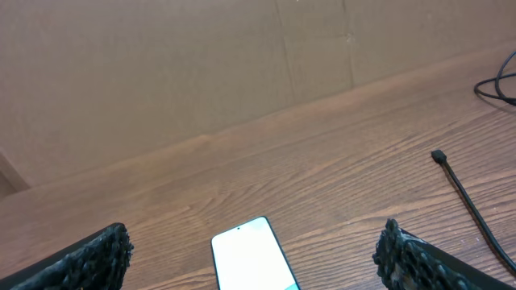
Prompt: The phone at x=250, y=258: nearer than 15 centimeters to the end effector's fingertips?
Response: No

